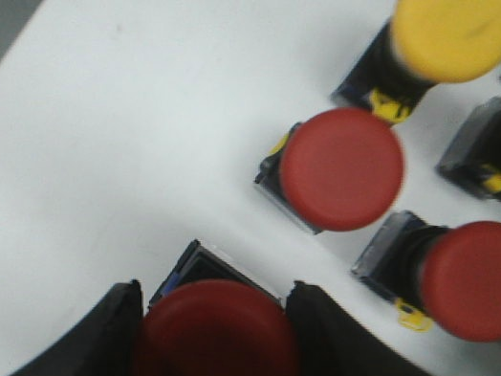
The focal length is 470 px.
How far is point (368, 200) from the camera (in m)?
0.144
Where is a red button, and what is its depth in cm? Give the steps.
Location: (342, 158)
Endpoints: (280, 169), (402, 169)
Span in the image = 402 - 280 = 122 px
Physical span ~ 3.7 cm
Distance from the camera = focal length * physical span / span in the image = 470 * 3.7 / 122 = 14.3 cm
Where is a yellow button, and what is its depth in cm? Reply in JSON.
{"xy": [448, 40], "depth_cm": 14.4}
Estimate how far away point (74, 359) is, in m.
0.082
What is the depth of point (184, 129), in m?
0.219
